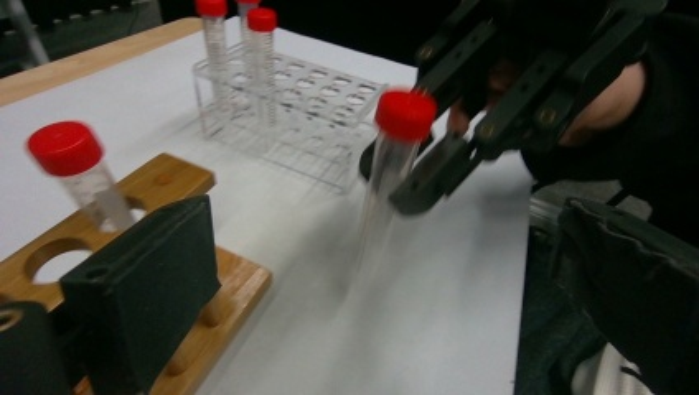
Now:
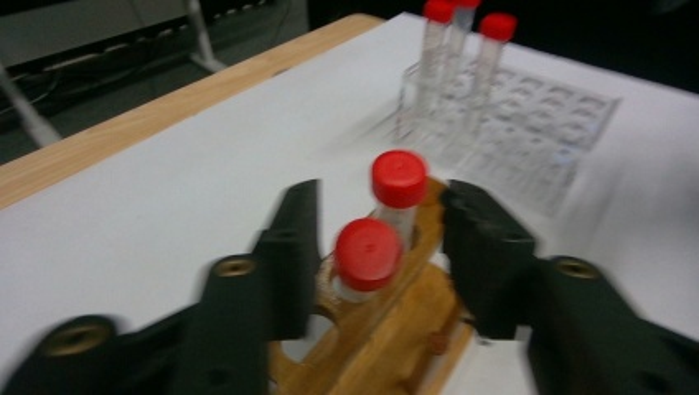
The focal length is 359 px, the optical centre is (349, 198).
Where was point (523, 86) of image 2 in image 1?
[309, 76]
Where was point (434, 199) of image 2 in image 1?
[172, 177]
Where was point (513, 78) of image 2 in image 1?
[301, 69]
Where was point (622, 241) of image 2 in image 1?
hidden
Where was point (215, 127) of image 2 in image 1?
out of view
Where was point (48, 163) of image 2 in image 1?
out of view
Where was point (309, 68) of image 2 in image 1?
[122, 69]
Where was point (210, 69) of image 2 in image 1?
hidden
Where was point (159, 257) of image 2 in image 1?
out of view
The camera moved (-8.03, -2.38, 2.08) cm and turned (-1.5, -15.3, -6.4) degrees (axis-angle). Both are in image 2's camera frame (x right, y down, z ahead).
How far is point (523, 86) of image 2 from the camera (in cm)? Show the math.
In image 1: (309, 76)
Lens distortion: small
Corrected for the turn = (309, 76) rotated by (1.5, 15.3, 6.4) degrees = (420, 66)
Shift in x = 420 − 523 = -103 px
Pixels from centre = 420 − 349 = 71 px
Depth = (focal length × move right − pixels from centre × move ahead) ÷ shift = (359 × (-8.03) − 71 × 2.08) ÷ (-103) = (-2882.77 − 147.68) ÷ (-103) = -3030.45 ÷ (-103) = 29.4 cm
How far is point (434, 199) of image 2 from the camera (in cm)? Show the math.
In image 1: (172, 177)
Lens distortion: small
Corrected for the turn = (172, 177) rotated by (1.5, 15.3, 6.4) degrees = (283, 157)
Shift in x = 283 − 434 = -151 px
Pixels from centre = 283 − 349 = -66 px
Depth = (focal length × move right − pixels from centre × move ahead) ÷ shift = (359 × (-8.03) − (-66) × 2.08) ÷ (-151) = (-2882.77 − (-137.28)) ÷ (-151) = -2745.49 ÷ (-151) = 18.2 cm
